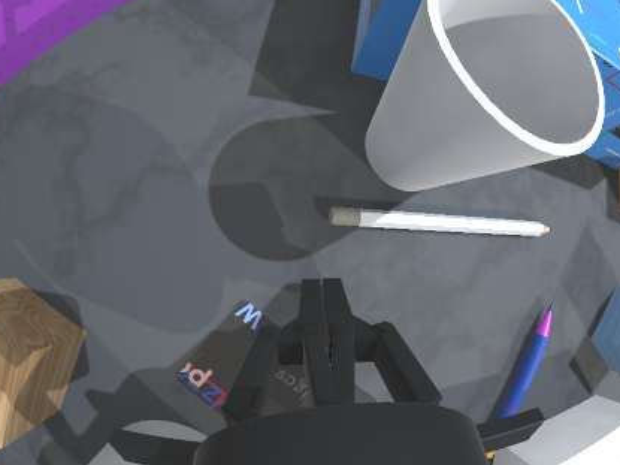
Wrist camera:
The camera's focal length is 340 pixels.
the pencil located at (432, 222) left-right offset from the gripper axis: 2.2 in to the right
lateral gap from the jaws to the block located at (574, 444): 5.8 in to the right
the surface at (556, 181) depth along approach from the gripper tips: 1.8 in
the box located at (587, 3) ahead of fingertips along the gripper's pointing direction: 0.5 in
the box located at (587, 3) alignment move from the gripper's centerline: 5.1 in to the right / 5.6 in up
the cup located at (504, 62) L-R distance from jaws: 2.8 in to the right
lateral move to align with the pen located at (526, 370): 4.7 in to the right
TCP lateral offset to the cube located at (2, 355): 4.9 in to the left
